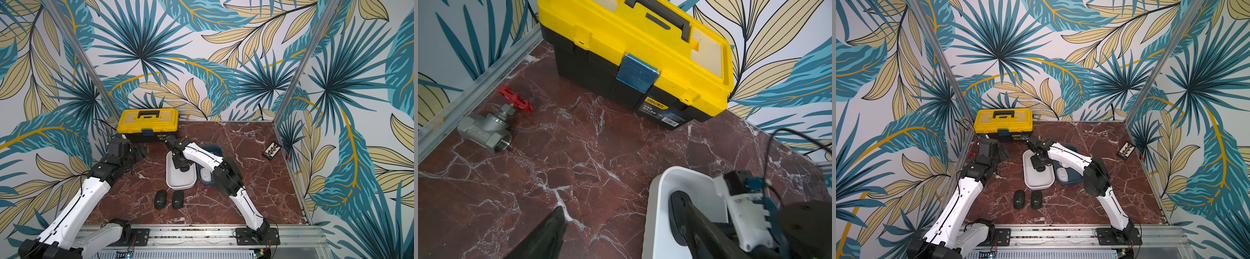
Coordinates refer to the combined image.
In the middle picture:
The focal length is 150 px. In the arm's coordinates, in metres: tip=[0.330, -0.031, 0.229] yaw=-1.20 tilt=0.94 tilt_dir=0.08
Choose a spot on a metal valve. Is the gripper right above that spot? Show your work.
Metal valve: pixel (487, 130)
Spot straight below the gripper: (583, 202)
Offset right in the image ≈ -0.168 m
Offset up in the image ≈ 0.102 m
Image right, in the arm's axes = (cos(yaw), sin(yaw)) = (cos(-1.20), sin(-1.20)) = (0.362, -0.932)
Image up, in the arm's axes = (-sin(yaw), cos(yaw)) = (0.932, 0.362)
Move = offset right · image right + offset up · image up = -0.168 · (0.362, -0.932) + 0.102 · (0.932, 0.362) = (0.034, 0.194) m
New position = tip + move = (0.330, -0.031) + (0.034, 0.194) = (0.364, 0.163) m
Length of the move = √(0.034² + 0.194²) = 0.197 m
Lined up (within 0.02 m)? 0.197 ≥ 0.02, so no
